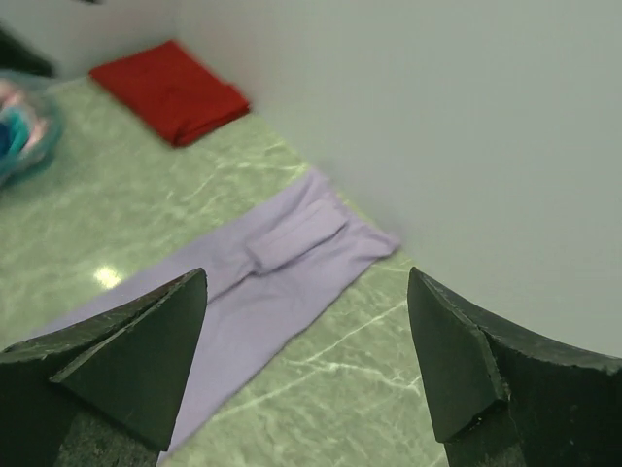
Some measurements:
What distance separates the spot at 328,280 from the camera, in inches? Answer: 26.1
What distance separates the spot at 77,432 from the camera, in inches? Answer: 2.8
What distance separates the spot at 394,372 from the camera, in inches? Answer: 24.1
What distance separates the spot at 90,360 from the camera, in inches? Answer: 3.0
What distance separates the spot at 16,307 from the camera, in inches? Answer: 20.3
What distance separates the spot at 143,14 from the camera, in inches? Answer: 32.2
